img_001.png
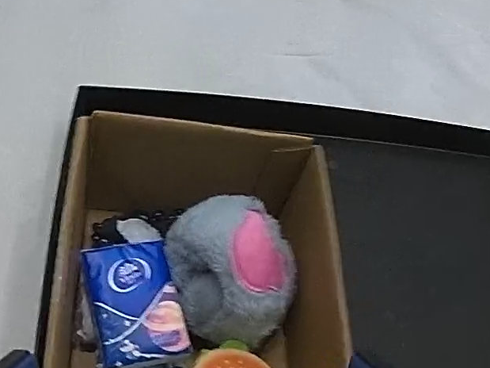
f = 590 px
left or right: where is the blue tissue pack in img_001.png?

left

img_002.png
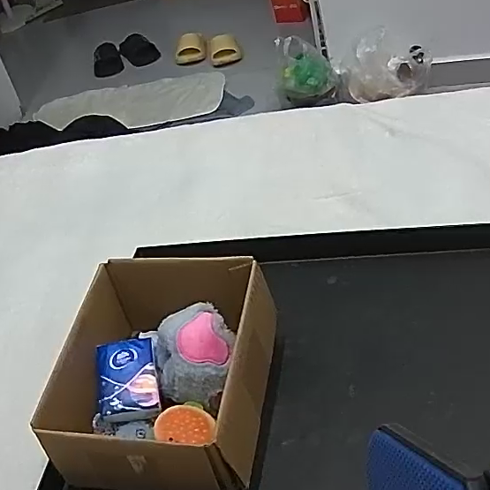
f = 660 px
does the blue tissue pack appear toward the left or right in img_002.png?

left

